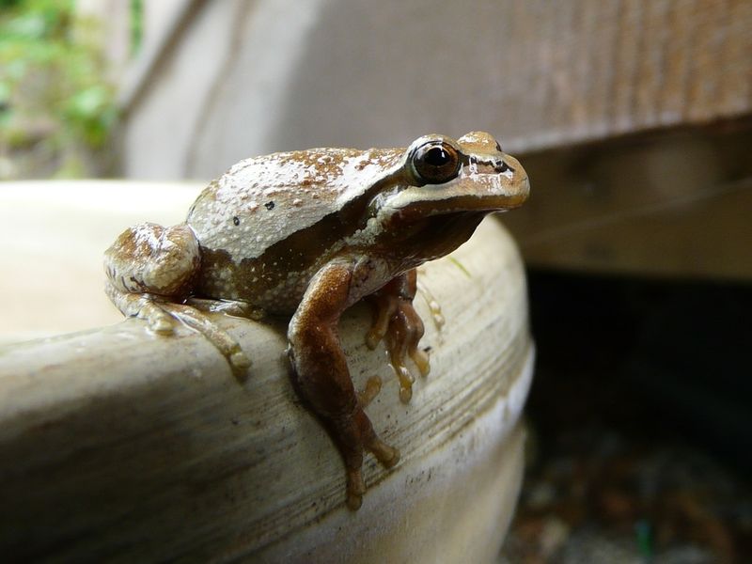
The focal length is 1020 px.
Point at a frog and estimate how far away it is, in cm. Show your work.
Pixel: (319, 263)
Opposite edges: (131, 316), (529, 188)
Apparent size = sqrt((529 - 131)^2 + (316 - 188)^2) = 418 px
Physical size ≈ 4.0 cm
Depth = focal length * physical size / apparent size = 1020 * 4.0 / 418 = 9.8 cm
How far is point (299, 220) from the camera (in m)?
0.10
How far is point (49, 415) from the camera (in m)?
0.07
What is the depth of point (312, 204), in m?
0.10
